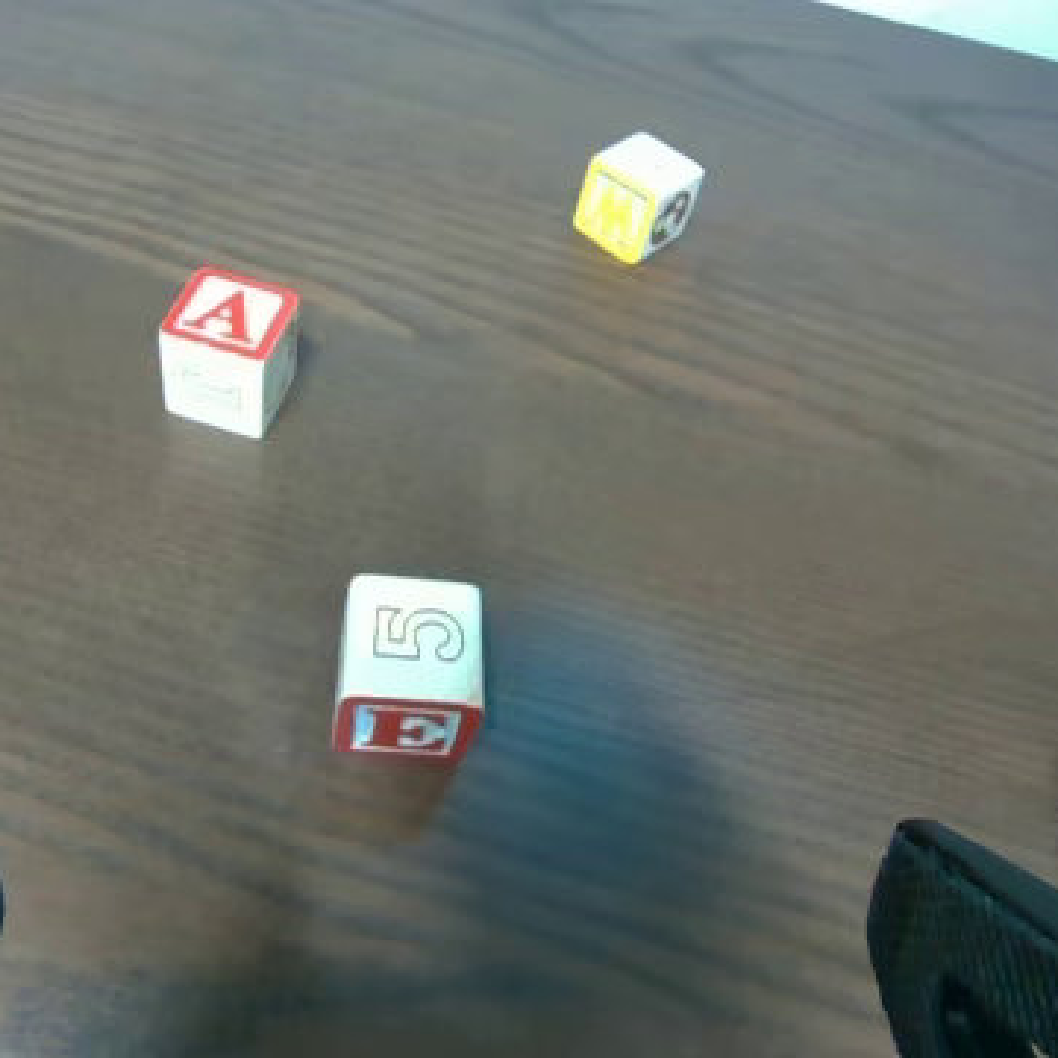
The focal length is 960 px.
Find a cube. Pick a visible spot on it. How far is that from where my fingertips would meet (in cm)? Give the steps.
Where the fingertips would meet: at (418, 868), depth ≈ 9.5 cm
Cube: at (227, 333), depth ≈ 25.1 cm
Forward = object depth − fingertip depth = 25.1 − 9.5 = 15.6 cm
Right of the fingertips ≈ -5.2 cm
Down from the fingertips ≈ -8.6 cm
Distance = √(forward² + right² + down²) = √(15.6² + (-5.2)² + (-8.6)²) = 18.6 cm
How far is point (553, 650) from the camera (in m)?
0.244
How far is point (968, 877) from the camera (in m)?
0.080
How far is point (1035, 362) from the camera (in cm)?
35.0
